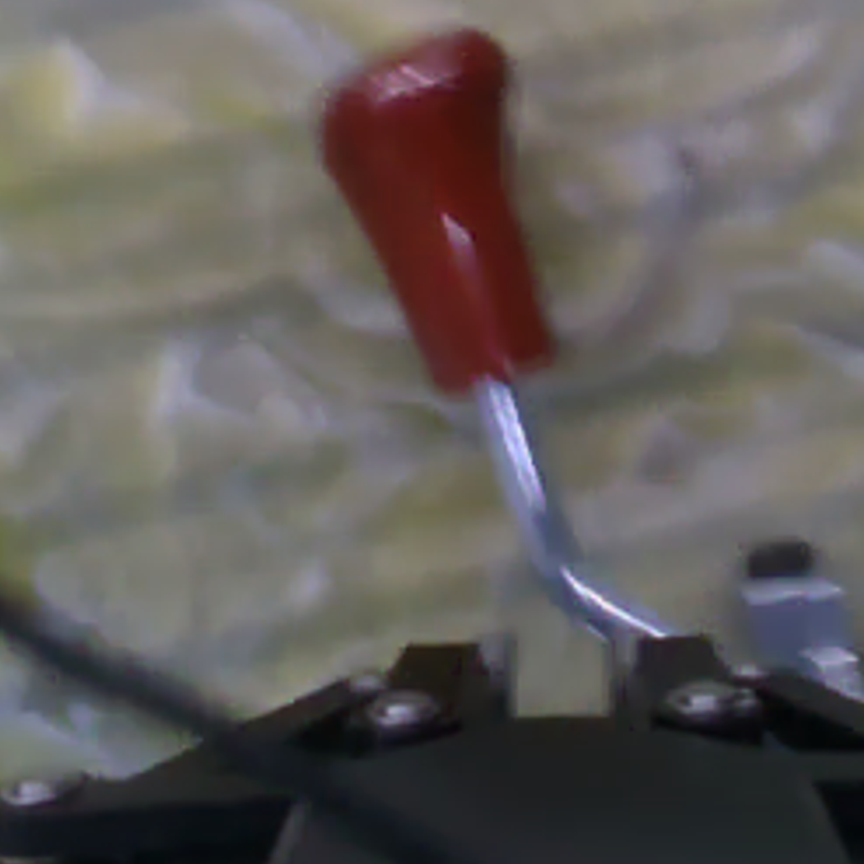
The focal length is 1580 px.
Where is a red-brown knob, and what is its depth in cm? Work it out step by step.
Pixel: (414, 134)
Edge pixels: (406, 50), (461, 388)
Apparent span = sqrt((461 - 406)^2 + (388 - 50)^2) = 342 px
Real span ≈ 7.2 cm
Distance from the camera = focal length * real span / apparent span = 1580 * 7.2 / 342 = 33.3 cm
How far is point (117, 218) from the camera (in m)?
0.391
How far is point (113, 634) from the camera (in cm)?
39.9
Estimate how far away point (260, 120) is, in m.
0.387
